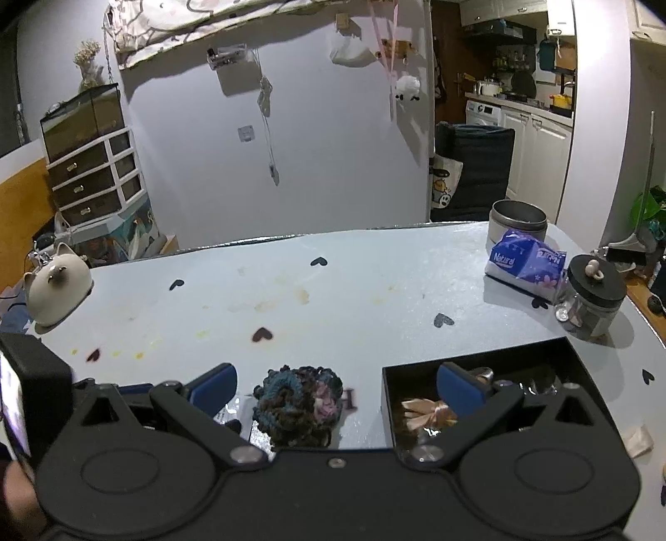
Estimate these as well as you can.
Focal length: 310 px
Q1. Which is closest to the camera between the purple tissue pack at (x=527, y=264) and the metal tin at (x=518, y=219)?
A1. The purple tissue pack.

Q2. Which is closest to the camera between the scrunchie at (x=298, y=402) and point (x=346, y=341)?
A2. The scrunchie at (x=298, y=402).

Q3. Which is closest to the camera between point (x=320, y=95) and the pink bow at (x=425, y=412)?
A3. The pink bow at (x=425, y=412).

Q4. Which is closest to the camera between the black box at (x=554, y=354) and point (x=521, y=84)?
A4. The black box at (x=554, y=354).

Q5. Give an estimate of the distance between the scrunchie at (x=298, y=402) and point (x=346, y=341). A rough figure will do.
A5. 13 centimetres.

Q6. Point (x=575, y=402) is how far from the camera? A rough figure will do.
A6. 6 centimetres.

